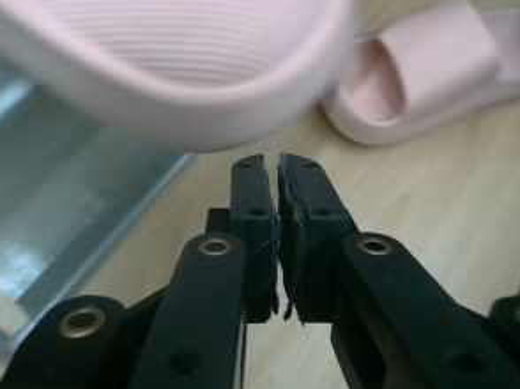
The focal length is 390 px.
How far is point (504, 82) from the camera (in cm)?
34.9
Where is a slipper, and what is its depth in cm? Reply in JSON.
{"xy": [458, 59], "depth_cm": 30.0}
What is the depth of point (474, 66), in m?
0.299
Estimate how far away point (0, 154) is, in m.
0.320
